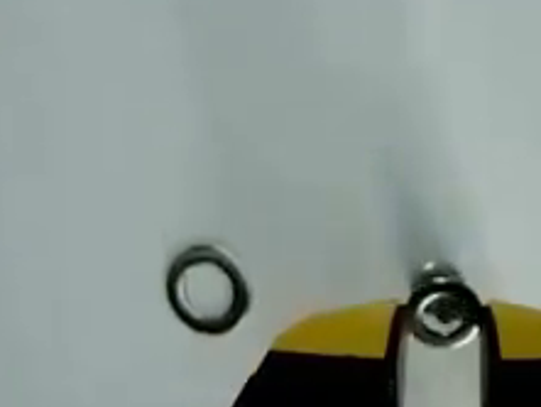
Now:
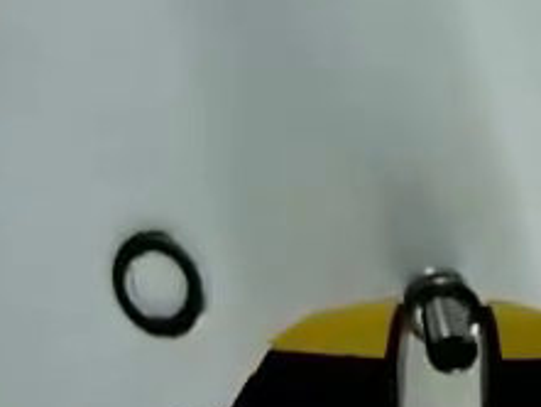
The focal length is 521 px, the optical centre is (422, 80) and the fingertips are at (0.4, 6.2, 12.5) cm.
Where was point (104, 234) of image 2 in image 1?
[156, 251]
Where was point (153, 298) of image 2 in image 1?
[203, 302]
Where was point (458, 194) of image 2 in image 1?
[452, 209]
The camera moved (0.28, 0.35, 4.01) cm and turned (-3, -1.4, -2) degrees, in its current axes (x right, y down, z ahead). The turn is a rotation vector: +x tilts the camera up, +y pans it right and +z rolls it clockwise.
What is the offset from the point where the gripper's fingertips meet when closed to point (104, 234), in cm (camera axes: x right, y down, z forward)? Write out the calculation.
Match in image 1: (156, 251)
Lens distortion: too large to triangulate
Depth ≈ 14.4 cm
Right of the camera ≈ -10.5 cm
Down from the camera ≈ 5.1 cm
Offset = (right, down, depth) - fingertips = (-10.5, 5.1, 14.4) - (0.4, 6.2, 12.5) = (-10.9, -1.1, 1.9) cm
If I closed now, would that point be between the fingertips? no
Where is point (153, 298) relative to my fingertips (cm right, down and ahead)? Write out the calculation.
Match in image 1: (203, 302)
Lens distortion: too large to triangulate
Depth ≈ 14.0 cm
Right of the camera ≈ -8.6 cm
Down from the camera ≈ 6.9 cm
Offset = (right, down, depth) - fingertips = (-8.6, 6.9, 14.0) - (0.4, 6.2, 12.5) = (-9.0, 0.7, 1.5) cm
If I closed now, would that point be between the fingertips? no
